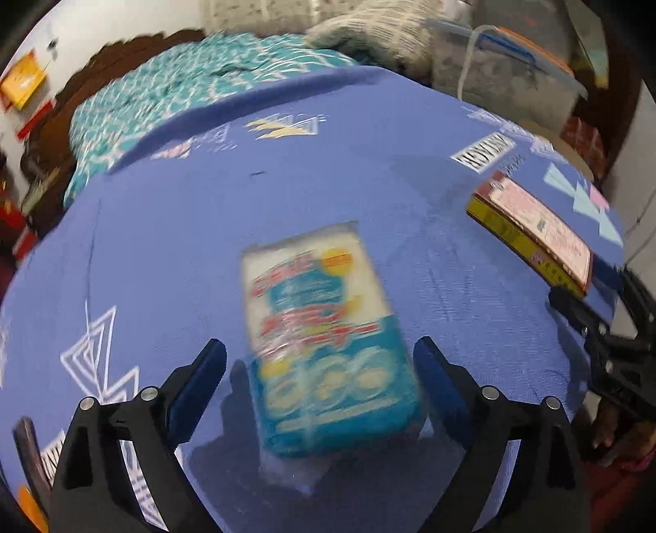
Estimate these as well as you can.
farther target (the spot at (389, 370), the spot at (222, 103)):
the spot at (222, 103)
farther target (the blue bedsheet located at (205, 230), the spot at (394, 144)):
the spot at (394, 144)
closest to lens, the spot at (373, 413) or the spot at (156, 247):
the spot at (373, 413)
